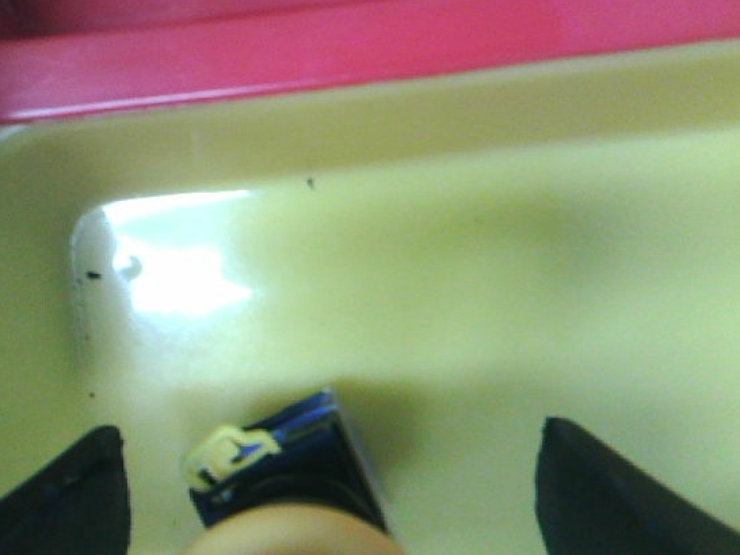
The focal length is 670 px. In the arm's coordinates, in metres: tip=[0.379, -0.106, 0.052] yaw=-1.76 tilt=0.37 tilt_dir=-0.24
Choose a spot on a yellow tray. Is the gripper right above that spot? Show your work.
Yellow tray: at (485, 254)
Spot straight below the gripper: (346, 476)
Error right in the image ≈ 0.034 m
Error up in the image ≈ 0.040 m
Image right, in the arm's axes = (cos(yaw), sin(yaw)) = (cos(-1.76), sin(-1.76)) = (-0.188, -0.982)
Image up, in the arm's axes = (-sin(yaw), cos(yaw)) = (0.982, -0.188)
Move = error right · image right + error up · image up = 0.034 · (-0.188, -0.982) + 0.040 · (0.982, -0.188) = (0.033, -0.041) m
Goal = tip + move = (0.379, -0.106) + (0.033, -0.041) = (0.412, -0.147) m
Distance to move = √(0.033² + (-0.041)²) = 0.053 m
Lined up (within 0.02 m)? 0.053 ≥ 0.02, so no
